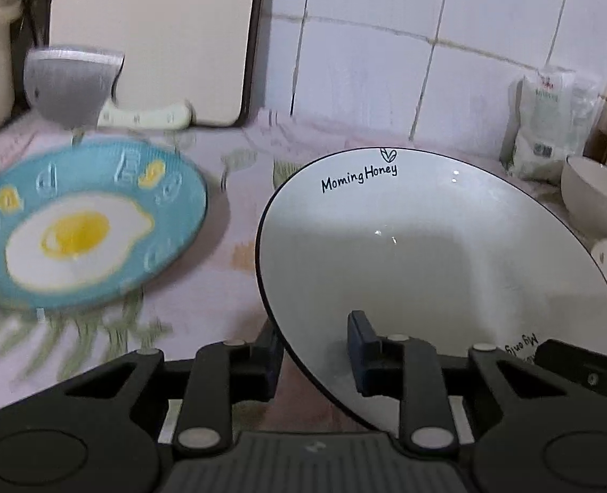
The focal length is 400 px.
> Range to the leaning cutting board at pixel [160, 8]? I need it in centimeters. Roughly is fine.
35 cm.
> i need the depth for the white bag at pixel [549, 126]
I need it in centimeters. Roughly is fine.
39 cm.
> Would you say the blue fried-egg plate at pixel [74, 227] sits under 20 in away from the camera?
Yes.
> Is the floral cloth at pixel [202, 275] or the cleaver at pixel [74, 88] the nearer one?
The floral cloth.
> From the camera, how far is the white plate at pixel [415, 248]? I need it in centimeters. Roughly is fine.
22 cm.
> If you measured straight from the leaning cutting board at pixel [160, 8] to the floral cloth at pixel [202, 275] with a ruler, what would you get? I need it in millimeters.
305 mm.
